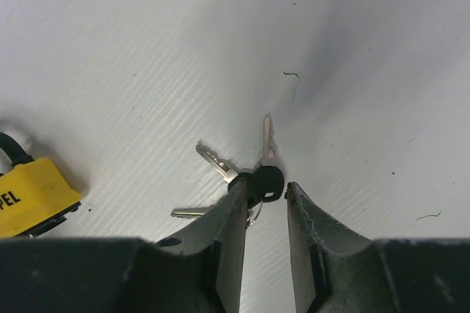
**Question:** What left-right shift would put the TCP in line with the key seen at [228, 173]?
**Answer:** left by 2.5 cm

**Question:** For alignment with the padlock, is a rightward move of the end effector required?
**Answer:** no

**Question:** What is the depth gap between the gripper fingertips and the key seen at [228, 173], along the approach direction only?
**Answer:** 2.8 cm

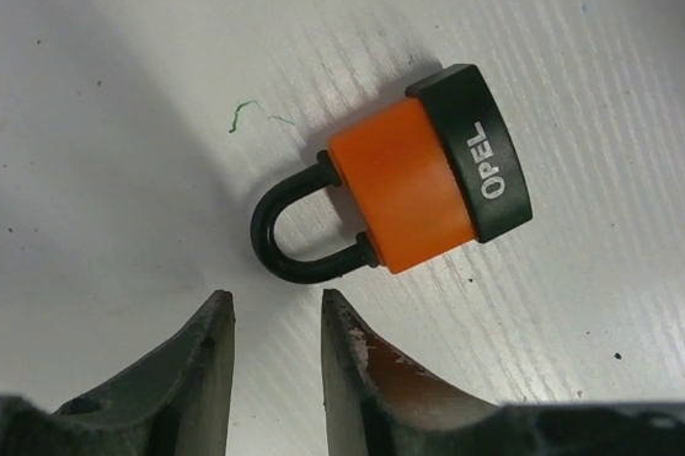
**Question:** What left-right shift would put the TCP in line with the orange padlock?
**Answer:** right by 3.8 cm

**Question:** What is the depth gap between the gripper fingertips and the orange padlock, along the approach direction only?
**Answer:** 1.7 cm

